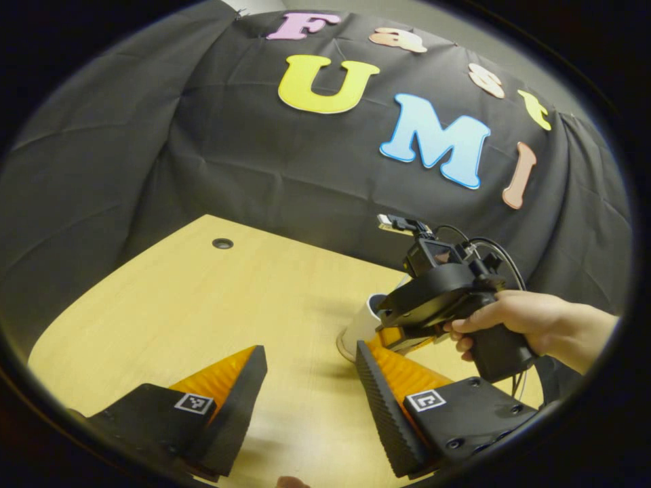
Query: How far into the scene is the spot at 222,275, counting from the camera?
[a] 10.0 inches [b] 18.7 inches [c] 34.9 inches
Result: b
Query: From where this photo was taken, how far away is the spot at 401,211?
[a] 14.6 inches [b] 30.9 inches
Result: b
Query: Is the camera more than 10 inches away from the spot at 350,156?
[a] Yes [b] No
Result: a
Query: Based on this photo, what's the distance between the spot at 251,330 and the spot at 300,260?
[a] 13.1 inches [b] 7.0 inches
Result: a
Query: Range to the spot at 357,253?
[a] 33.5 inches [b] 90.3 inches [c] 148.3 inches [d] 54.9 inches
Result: a
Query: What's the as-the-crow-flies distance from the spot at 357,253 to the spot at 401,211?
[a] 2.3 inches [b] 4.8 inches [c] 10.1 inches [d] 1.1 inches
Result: c
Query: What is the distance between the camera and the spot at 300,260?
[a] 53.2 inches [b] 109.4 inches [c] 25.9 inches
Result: c
